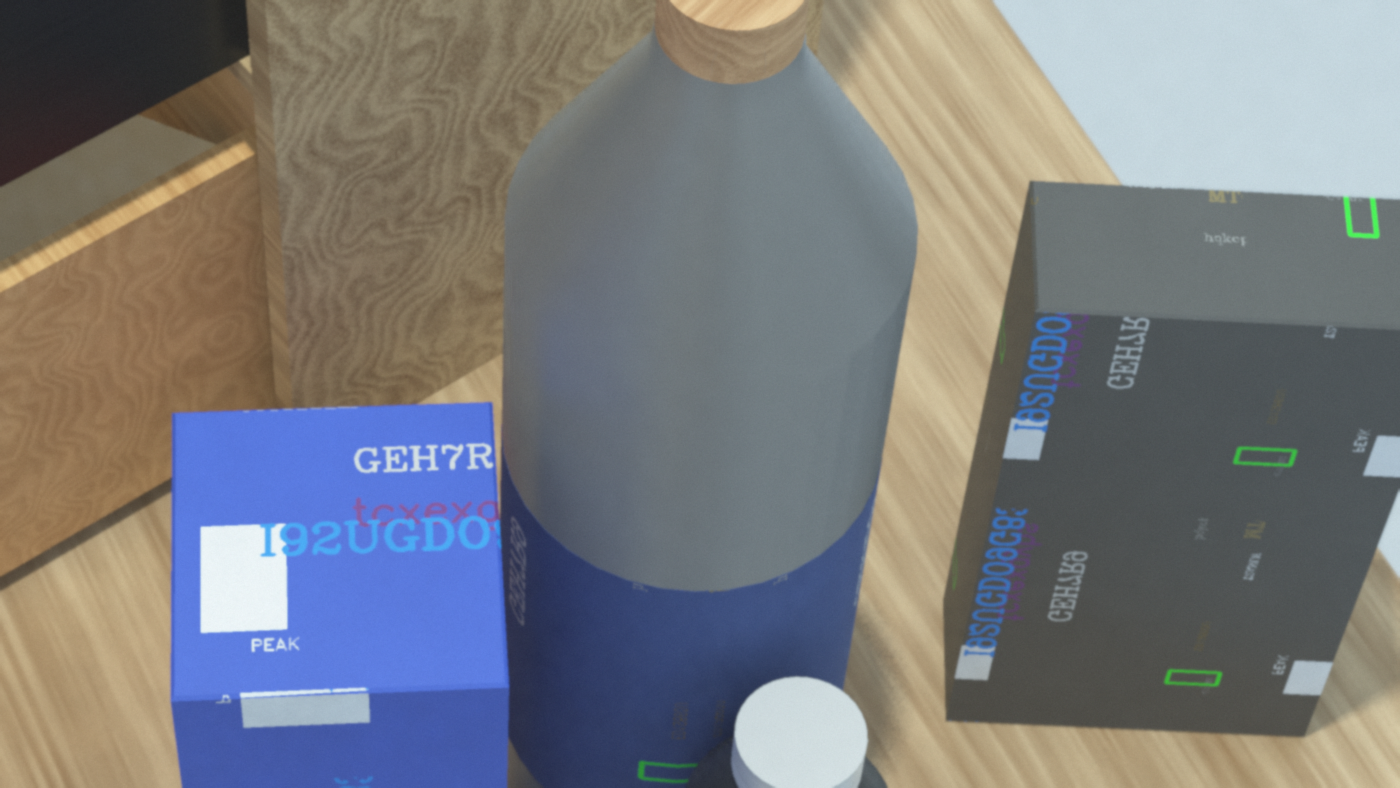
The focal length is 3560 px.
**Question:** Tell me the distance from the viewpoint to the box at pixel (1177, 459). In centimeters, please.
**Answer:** 85.4cm

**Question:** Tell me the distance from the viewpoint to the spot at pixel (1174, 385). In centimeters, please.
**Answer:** 82.9cm

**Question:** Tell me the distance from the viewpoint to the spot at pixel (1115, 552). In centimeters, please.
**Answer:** 88.8cm

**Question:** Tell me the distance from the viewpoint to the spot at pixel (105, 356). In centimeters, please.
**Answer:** 91.8cm

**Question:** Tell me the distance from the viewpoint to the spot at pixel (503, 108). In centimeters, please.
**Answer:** 93.0cm

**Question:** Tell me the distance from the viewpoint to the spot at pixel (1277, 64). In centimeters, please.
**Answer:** 212.1cm

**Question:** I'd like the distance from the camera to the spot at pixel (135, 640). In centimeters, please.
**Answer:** 95.8cm

